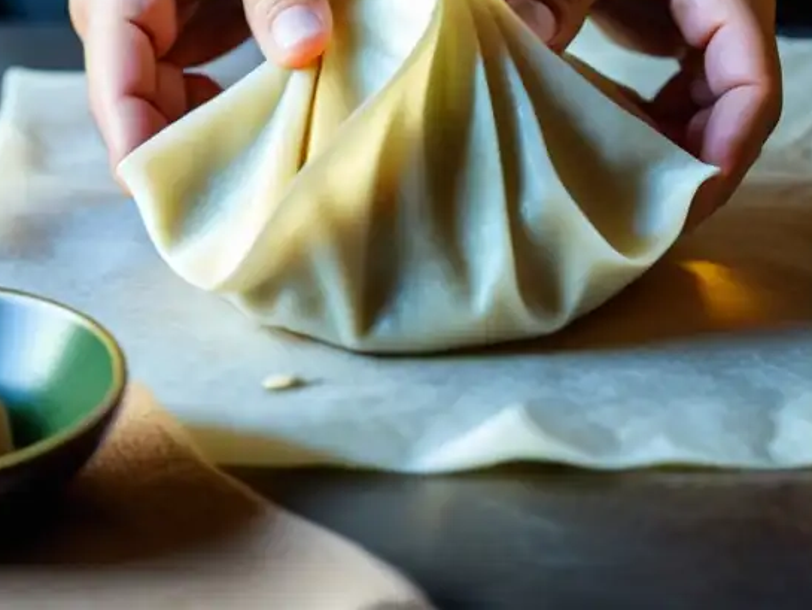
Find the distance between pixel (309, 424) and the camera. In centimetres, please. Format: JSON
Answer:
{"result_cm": 80.8}
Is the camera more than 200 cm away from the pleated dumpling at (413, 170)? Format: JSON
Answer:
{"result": false}
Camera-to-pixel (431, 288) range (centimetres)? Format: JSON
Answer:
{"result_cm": 84.6}
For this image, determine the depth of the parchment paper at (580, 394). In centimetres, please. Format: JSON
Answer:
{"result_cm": 82.2}
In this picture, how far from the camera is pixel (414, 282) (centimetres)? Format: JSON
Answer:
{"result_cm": 84.8}
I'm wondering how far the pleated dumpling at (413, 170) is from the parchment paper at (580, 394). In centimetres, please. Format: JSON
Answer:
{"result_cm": 8.4}
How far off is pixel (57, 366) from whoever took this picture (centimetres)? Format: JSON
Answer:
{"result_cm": 78.4}
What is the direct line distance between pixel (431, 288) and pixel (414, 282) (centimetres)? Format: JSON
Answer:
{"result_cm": 0.5}
